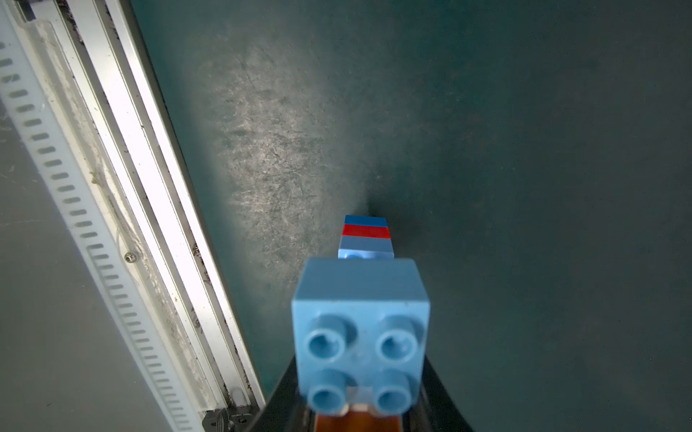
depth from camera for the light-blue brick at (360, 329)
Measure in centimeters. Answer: 5.9
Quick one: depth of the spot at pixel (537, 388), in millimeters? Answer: 284
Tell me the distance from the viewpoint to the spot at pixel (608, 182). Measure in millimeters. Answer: 219
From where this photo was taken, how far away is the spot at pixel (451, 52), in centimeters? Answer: 19.6
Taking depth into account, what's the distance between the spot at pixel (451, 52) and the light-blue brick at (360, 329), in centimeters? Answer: 21.6
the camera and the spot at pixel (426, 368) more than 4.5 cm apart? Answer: yep
